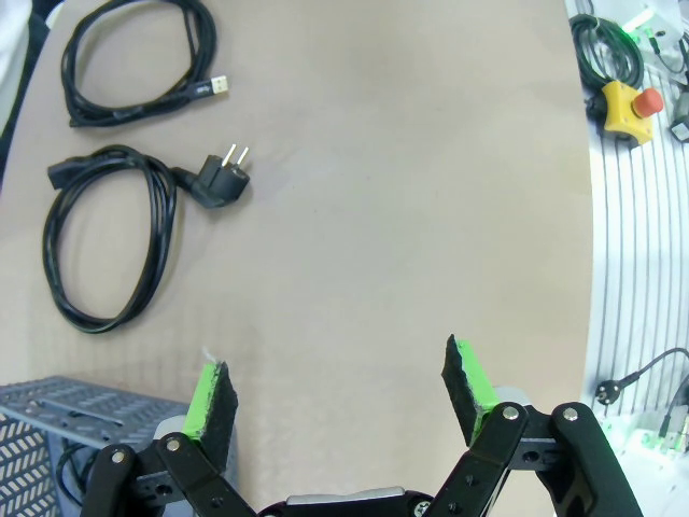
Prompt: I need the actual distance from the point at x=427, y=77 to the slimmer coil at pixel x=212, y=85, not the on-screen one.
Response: 19.2 cm

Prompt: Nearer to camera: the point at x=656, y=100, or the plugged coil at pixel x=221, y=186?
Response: the plugged coil at pixel x=221, y=186

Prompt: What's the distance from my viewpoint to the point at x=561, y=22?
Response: 34.2 cm

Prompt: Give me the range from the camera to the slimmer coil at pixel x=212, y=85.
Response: 29.9 cm

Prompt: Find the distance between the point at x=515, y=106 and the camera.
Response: 32.5 cm

